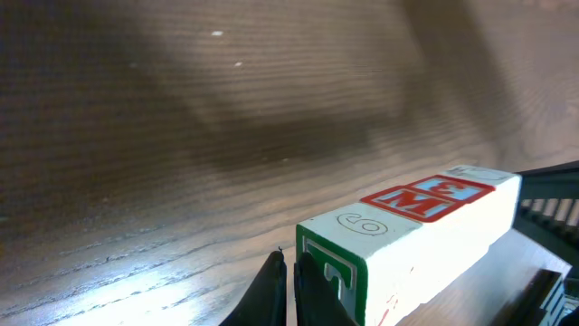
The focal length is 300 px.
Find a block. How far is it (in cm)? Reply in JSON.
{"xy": [393, 244], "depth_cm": 8.4}
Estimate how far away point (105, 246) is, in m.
0.122
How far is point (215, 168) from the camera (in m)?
0.149
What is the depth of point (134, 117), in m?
0.127
